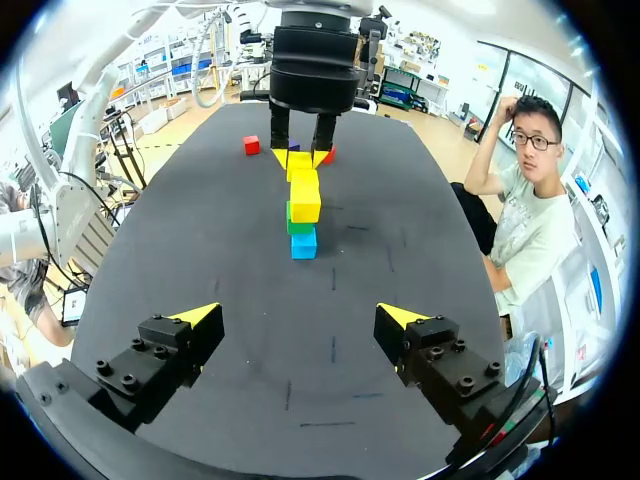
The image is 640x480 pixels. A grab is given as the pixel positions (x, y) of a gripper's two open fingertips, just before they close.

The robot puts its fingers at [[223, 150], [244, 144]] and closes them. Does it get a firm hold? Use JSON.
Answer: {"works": false, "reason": "finger_hits_object"}

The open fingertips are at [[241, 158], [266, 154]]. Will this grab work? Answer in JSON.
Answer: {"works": false, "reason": "misses"}

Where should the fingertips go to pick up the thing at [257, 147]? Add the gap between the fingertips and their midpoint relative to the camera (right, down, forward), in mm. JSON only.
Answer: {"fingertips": [[240, 150], [263, 146]], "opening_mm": 52, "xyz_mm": [-120, -184, 422]}

